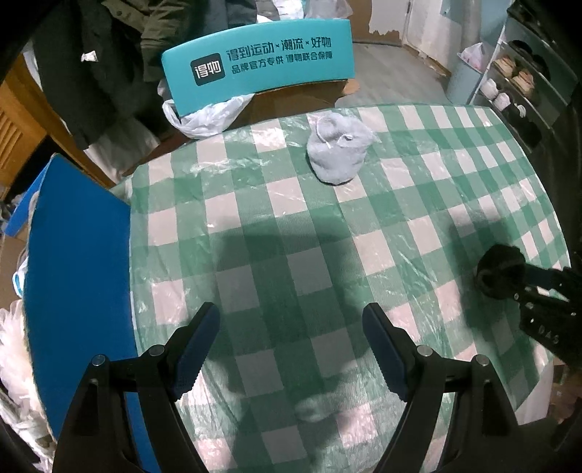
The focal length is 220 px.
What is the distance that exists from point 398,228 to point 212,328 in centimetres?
17.4

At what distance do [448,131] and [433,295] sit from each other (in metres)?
0.218

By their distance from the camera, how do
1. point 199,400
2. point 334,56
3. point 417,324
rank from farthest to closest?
1. point 334,56
2. point 417,324
3. point 199,400

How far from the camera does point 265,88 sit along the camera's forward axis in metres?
0.323

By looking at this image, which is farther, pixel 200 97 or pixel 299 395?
pixel 200 97

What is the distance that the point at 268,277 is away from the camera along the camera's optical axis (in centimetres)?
17.5

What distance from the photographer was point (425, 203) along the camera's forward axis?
0.194 meters

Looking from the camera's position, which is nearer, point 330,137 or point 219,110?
point 330,137

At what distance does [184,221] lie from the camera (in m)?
0.185

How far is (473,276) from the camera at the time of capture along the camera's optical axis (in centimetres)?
16.9

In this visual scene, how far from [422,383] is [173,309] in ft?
0.567

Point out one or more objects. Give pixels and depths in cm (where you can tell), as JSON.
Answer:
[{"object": "blue flat panel", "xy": [76, 255]}, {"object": "light grey bundled soft sock", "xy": [340, 146], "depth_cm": 16.4}]

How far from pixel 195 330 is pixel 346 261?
0.131 m

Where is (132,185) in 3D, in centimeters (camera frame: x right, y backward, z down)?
(-17.1, -19.2, -6.5)

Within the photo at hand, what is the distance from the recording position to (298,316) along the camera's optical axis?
0.166 m

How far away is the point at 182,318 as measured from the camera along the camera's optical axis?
15.6 centimetres

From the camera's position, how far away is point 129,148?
0.507 meters

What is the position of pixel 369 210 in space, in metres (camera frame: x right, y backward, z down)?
(0.073, -0.194, -0.032)
